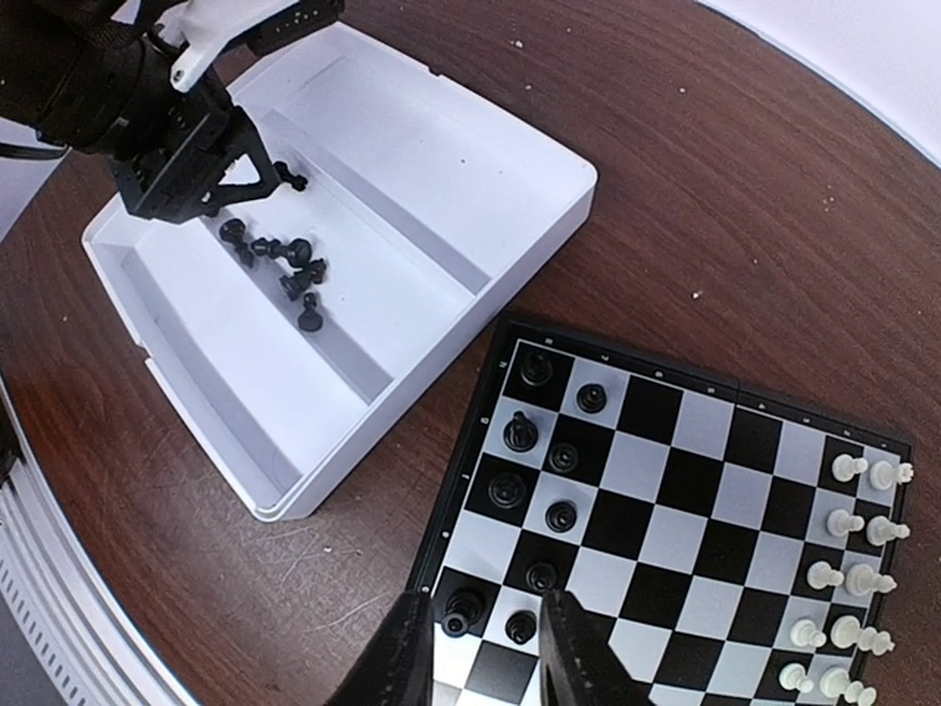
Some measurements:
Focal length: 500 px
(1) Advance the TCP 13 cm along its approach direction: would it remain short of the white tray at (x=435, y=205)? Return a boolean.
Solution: true
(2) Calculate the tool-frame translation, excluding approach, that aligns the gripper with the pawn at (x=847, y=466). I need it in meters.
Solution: To center the pawn at (x=847, y=466) on the tool axis, the gripper moves 0.21 m to the right and 0.07 m down.
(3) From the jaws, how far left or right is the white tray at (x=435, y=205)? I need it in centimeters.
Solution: My estimate is 3 cm to the left.
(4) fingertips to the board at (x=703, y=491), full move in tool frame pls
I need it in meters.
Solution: It's 0.12 m to the right, 0.08 m down and 0.13 m forward.
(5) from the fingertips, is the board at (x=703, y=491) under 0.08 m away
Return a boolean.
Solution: false
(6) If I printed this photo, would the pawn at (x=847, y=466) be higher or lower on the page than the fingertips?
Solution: In the photo, the pawn at (x=847, y=466) appears higher than the fingertips.
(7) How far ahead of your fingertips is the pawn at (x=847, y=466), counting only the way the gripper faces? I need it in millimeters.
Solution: Around 118 mm to go.
